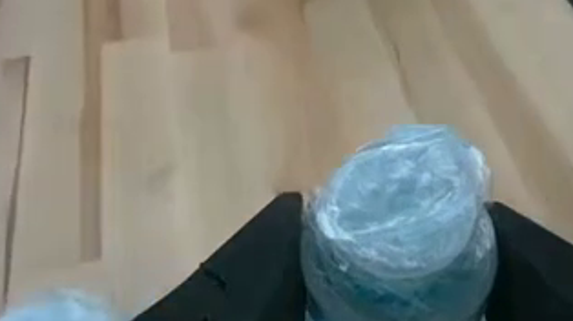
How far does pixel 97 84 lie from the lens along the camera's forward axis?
380 mm

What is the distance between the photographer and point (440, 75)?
0.369 m

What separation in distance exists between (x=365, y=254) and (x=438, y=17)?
0.346 metres

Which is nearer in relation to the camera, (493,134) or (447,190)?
(447,190)

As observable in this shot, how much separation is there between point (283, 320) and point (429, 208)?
31 mm

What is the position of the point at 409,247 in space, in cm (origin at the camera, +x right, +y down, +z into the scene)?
(1.9, 1.3, 9.1)

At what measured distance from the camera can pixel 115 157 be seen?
1.134 ft

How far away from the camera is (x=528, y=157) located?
0.327 m

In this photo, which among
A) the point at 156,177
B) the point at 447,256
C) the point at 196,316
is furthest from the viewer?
the point at 156,177

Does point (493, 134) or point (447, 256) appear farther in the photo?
point (493, 134)

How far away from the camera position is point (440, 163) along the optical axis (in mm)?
100

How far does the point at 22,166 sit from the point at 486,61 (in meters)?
0.287

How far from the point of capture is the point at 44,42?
1.328 ft

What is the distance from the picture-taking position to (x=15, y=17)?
421 mm

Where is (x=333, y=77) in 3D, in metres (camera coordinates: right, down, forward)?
(0.030, -0.053, 0.373)

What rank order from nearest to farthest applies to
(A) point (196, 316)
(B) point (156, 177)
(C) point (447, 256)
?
1. (A) point (196, 316)
2. (C) point (447, 256)
3. (B) point (156, 177)

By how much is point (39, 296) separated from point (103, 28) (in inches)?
7.55

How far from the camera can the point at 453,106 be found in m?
0.353

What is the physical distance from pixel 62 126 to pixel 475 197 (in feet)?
1.020

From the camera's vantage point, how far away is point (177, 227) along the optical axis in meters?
0.318

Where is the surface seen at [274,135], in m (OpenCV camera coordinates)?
(-0.006, -0.015, 0.349)

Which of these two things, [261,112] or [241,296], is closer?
[241,296]
